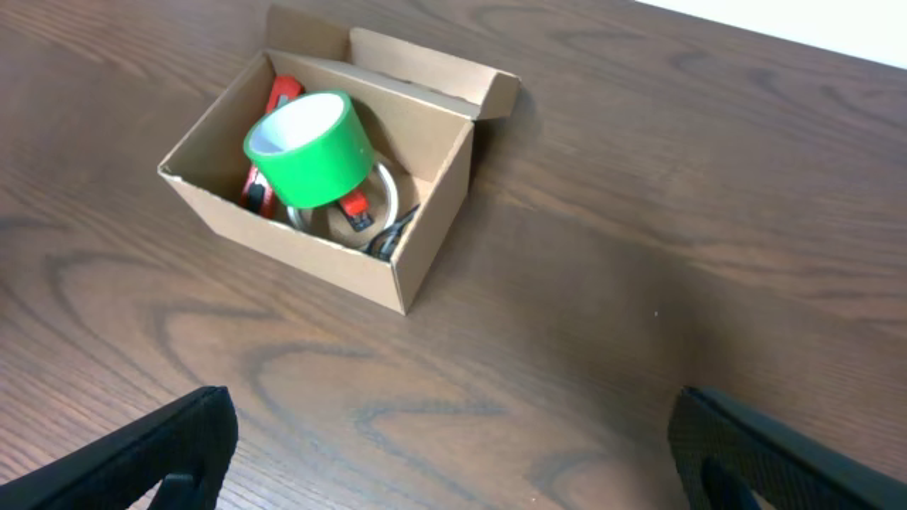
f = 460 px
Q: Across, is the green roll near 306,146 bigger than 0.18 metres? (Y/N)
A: N
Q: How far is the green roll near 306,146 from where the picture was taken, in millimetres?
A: 321 millimetres
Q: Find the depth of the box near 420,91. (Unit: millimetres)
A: 366 millimetres
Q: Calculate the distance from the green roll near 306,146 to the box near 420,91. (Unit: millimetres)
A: 104 millimetres
